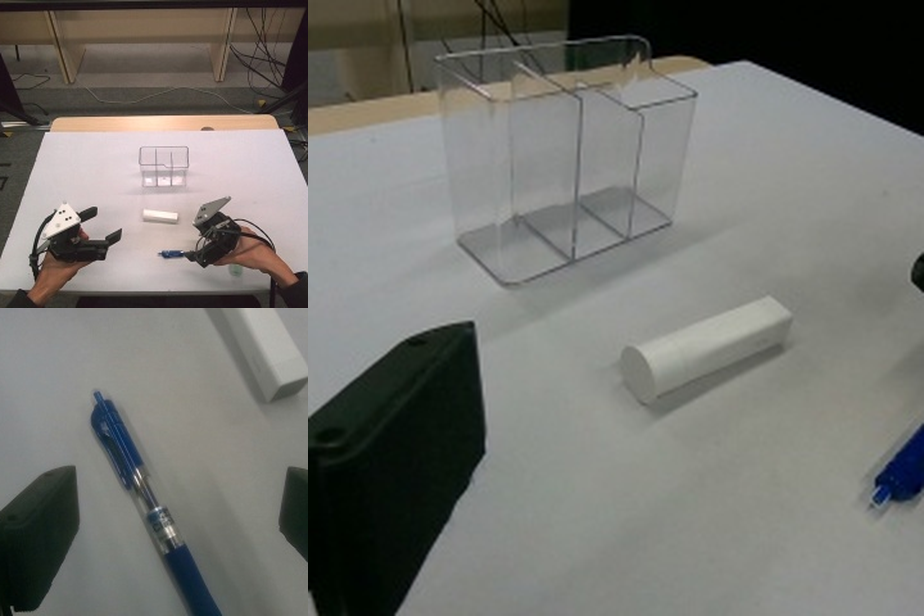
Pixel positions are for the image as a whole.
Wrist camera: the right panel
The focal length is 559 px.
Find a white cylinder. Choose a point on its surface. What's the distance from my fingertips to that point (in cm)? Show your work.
Where the fingertips would meet: at (714, 345), depth ≈ 11.4 cm
White cylinder: at (707, 347), depth ≈ 25.2 cm
Ahead = object depth − fingertip depth = 25.2 − 11.4 = 13.8 cm
Right of the fingertips ≈ 0.8 cm
Down from the fingertips ≈ 1.0 cm
Straight-line distance = √(ahead² + right² + down²) = √(13.8² + 0.8² + 1.0²) = 13.9 cm
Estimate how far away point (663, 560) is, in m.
0.195
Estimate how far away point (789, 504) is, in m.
0.220
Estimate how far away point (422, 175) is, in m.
0.370
